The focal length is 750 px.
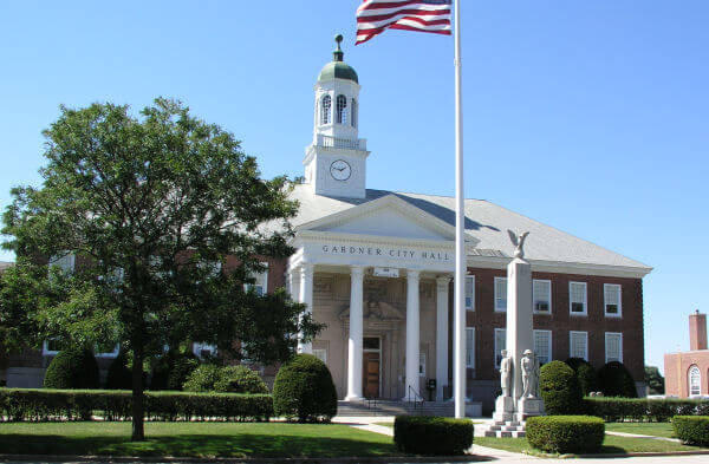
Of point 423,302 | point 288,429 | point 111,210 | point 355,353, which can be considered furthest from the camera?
point 423,302

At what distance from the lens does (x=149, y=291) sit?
1917cm

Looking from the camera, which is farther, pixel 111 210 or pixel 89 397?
pixel 89 397

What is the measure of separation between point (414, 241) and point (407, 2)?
20243 millimetres

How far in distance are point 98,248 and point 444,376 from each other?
24850 millimetres

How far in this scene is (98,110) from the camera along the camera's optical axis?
19500 mm

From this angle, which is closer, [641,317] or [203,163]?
[203,163]

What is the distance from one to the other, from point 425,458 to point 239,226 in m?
8.11

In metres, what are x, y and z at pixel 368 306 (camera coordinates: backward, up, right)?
(-41.97, -4.15, 0.76)

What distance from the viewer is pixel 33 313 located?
1853cm

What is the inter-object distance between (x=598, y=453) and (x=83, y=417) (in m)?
18.0

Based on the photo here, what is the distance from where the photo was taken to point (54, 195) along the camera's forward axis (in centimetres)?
1852

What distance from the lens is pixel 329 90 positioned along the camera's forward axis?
4766cm

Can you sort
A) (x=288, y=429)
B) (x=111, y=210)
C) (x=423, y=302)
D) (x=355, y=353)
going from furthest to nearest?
(x=423, y=302) > (x=355, y=353) > (x=288, y=429) > (x=111, y=210)

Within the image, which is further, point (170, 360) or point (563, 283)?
point (563, 283)

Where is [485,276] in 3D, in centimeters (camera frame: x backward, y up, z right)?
(-4522, -270, 785)

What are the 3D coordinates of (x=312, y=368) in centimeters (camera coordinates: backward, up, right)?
(-2955, -538, -165)

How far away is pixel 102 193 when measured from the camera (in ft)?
63.4

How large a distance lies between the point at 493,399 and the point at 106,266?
97.2 feet

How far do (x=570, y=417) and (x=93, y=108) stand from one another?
591 inches

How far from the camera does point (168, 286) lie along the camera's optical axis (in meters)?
19.3

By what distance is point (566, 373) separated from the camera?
90.1 feet

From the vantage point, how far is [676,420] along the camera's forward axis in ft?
74.7
